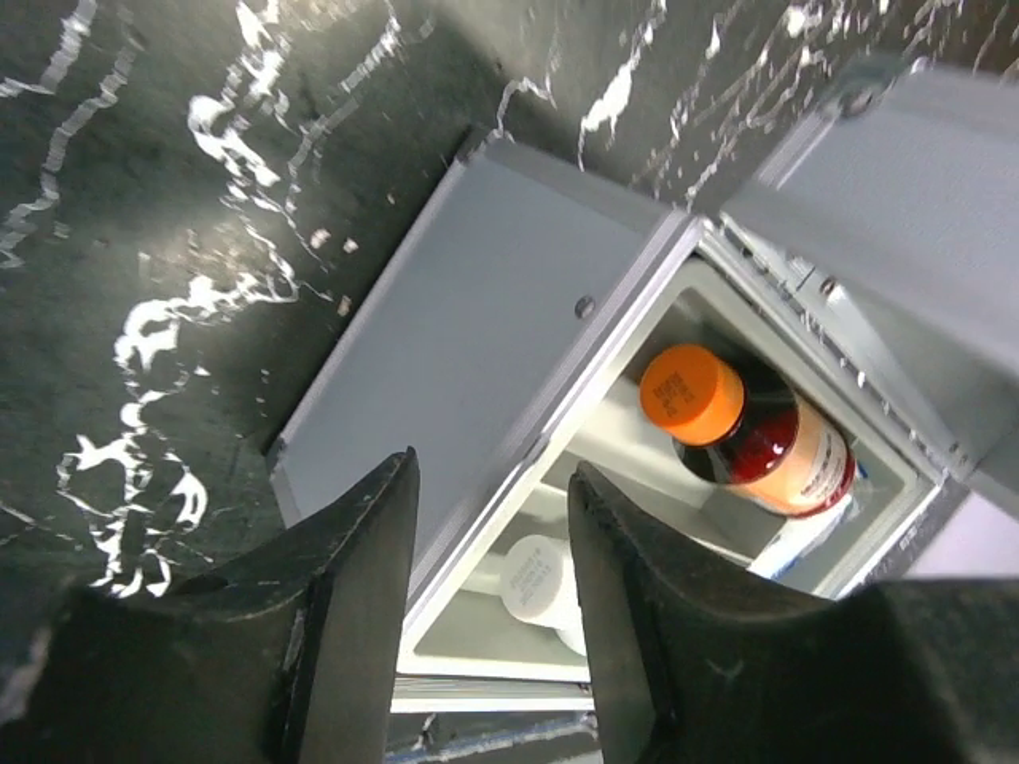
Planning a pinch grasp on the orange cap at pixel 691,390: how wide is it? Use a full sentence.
The orange cap at pixel 691,390 has a width of 3.1 cm.
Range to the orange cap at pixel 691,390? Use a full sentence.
The orange cap at pixel 691,390 is at a depth of 19.0 cm.
